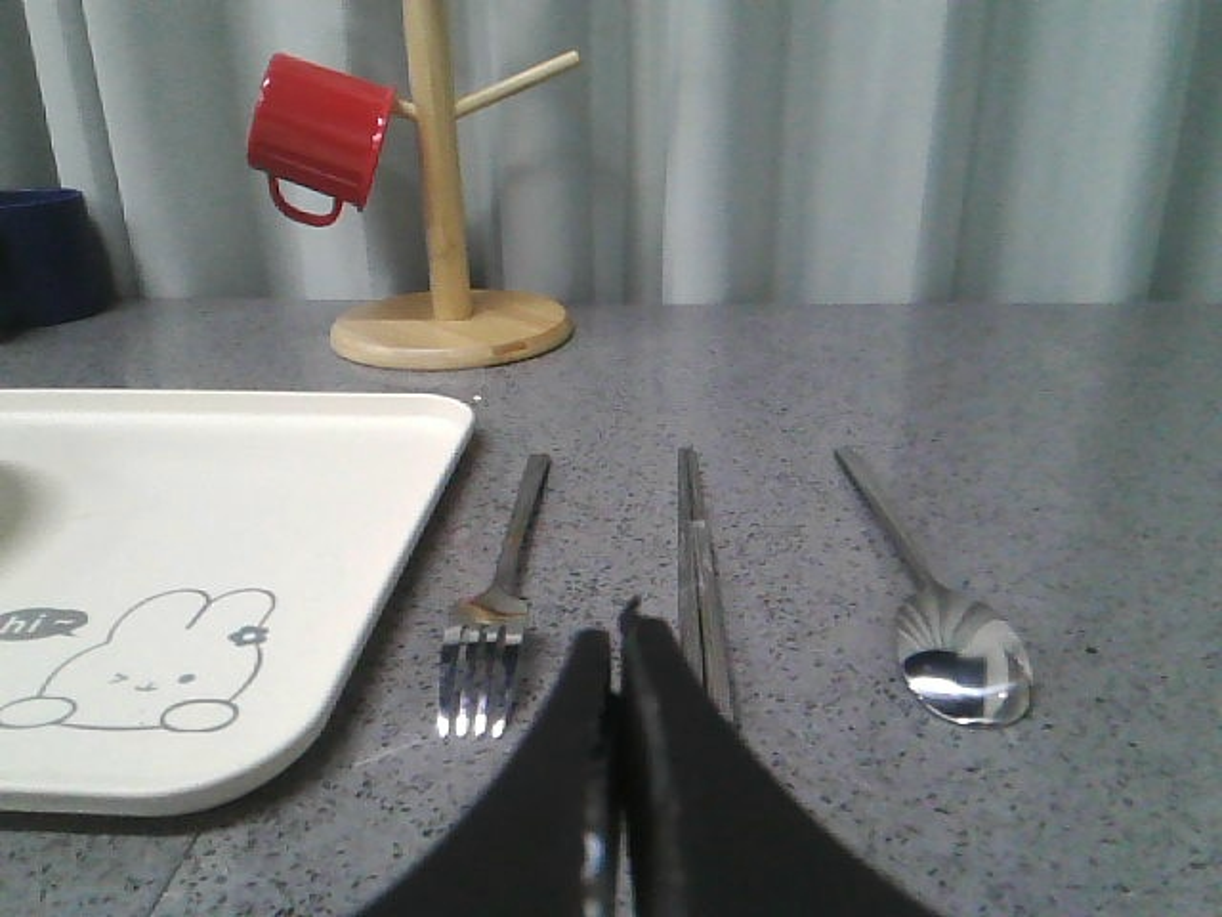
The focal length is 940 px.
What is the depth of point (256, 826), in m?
0.225
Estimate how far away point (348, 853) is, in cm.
21.7
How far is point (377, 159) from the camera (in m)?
0.513
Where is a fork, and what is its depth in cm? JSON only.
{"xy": [485, 629], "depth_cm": 27.3}
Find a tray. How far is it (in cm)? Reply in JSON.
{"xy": [205, 545], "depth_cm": 34.8}
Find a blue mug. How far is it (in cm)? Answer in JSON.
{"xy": [58, 281], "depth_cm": 62.3}
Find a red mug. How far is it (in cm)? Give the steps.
Position in the image: (319, 119)
Edges: (250, 125), (376, 164)
Size in the image = √((376 - 250)² + (164 - 125)²) = 132 px
Actual size ≈ 6.8 cm
Depth = focal length × actual size / size in the image = 940 × 6.8 / 132 = 48.4 cm
